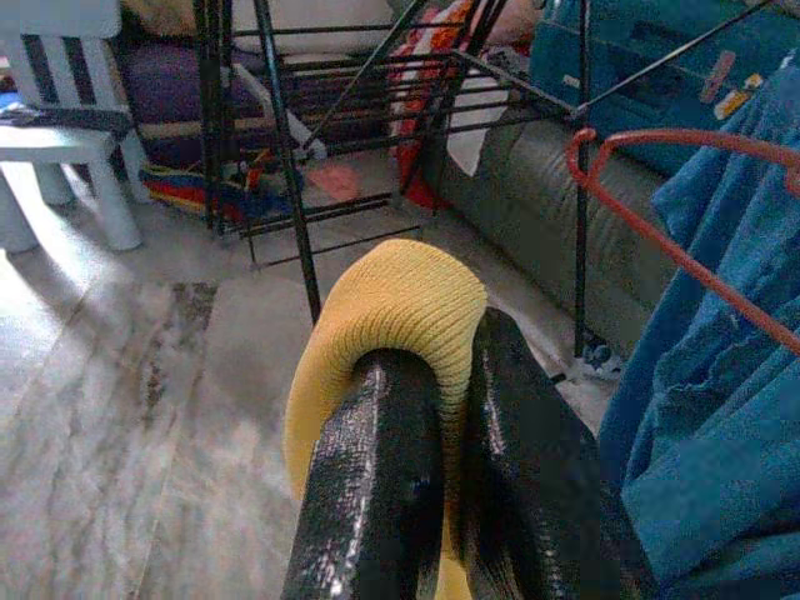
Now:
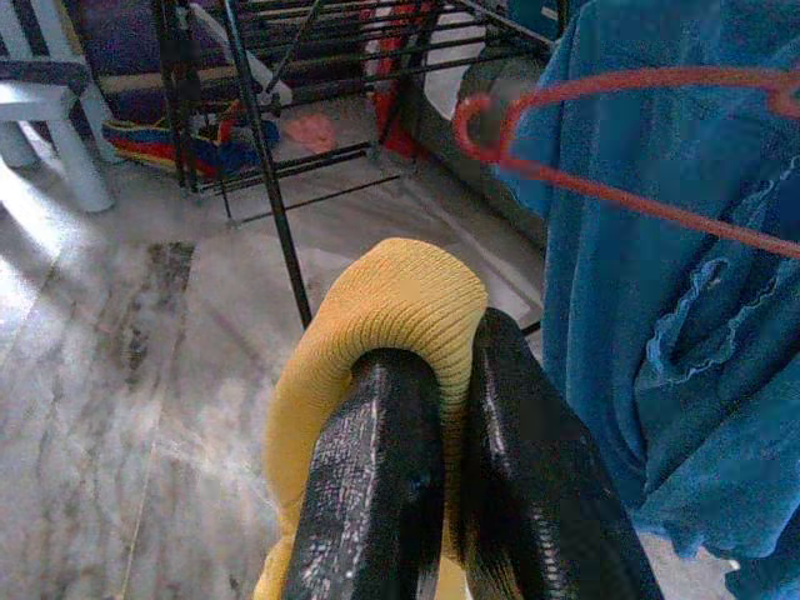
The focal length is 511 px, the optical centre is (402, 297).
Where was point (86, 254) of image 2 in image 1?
[113, 290]
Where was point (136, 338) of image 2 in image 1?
[155, 375]
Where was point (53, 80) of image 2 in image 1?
[97, 126]
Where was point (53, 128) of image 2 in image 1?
[92, 170]
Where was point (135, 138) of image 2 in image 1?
[169, 182]
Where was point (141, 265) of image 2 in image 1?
[165, 303]
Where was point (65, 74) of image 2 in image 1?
[109, 121]
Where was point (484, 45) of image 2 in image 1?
[505, 109]
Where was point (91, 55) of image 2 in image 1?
[135, 105]
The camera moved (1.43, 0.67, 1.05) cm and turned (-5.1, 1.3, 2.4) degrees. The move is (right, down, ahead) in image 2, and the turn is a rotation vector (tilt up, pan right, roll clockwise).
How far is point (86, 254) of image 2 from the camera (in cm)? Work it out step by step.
In image 1: (113, 290)
Lens distortion: small
With the camera's turn undone = (113, 290) rotated by (5.1, -1.3, -2.4) degrees = (95, 257)
Disparity in x = 95 - 86 = 9 px, too small to triangulate
Depth by eye ≈ 109.5 cm
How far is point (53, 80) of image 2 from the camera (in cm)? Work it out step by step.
In image 1: (97, 126)
Lens distortion: small
With the camera's turn undone = (97, 126) rotated by (5.1, -1.3, -2.4) degrees = (62, 85)
Disparity in x = 62 - 53 = 9 px, too small to triangulate
Depth by eye ≈ 106.1 cm
